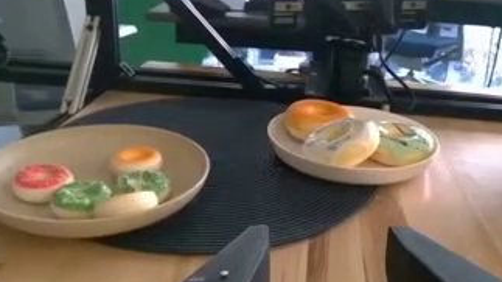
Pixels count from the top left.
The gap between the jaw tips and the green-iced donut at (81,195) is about 0.347 meters.
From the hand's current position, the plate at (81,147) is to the left.
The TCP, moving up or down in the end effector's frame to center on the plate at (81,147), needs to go 0.109 meters down.
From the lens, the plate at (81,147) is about 0.502 meters away.
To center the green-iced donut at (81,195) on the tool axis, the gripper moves 0.177 meters left and 0.114 meters down.
